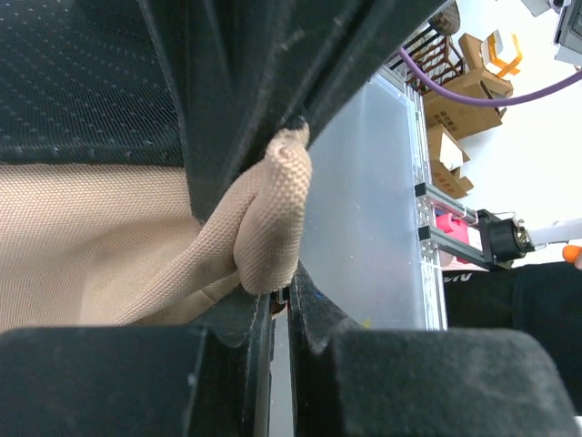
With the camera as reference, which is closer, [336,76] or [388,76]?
[336,76]

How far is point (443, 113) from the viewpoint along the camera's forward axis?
214.5 centimetres

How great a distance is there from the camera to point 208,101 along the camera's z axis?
0.08 meters

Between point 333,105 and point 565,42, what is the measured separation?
0.70 metres

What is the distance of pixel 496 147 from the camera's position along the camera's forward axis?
2077 mm

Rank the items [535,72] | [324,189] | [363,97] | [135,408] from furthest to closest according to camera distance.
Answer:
1. [535,72]
2. [363,97]
3. [324,189]
4. [135,408]

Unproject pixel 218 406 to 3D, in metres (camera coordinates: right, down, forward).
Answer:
(-0.010, 0.028, 0.054)

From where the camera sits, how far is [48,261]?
0.11 meters

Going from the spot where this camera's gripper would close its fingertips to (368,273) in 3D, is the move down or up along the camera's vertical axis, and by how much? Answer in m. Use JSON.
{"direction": "down", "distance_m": 0.076}

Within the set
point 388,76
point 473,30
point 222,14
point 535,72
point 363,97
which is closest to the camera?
point 222,14

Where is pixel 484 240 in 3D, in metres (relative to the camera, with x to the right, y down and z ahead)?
(0.530, 0.050, 0.935)

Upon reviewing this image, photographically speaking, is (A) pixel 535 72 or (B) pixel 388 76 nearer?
(B) pixel 388 76

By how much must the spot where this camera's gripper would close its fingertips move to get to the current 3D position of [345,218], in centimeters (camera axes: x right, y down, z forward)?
(11.2, -2.5, 49.6)

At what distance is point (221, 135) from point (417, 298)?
72.9 centimetres

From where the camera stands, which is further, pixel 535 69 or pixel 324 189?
pixel 535 69

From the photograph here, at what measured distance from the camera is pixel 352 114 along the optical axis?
29.63 inches

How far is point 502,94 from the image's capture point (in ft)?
6.89

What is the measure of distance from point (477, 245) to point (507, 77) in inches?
68.33

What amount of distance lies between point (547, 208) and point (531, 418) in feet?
7.23

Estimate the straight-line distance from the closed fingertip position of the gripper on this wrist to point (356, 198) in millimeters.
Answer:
557

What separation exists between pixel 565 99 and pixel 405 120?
1657mm

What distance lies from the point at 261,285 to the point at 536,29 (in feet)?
9.16

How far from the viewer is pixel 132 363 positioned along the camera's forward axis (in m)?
0.03

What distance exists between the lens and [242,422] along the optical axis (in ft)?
0.24

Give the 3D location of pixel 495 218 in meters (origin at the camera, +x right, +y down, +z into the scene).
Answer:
(0.570, -0.008, 0.955)

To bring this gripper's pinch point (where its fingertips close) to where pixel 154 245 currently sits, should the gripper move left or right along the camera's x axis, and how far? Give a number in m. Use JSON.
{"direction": "left", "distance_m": 0.038}

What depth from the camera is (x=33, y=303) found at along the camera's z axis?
117 mm
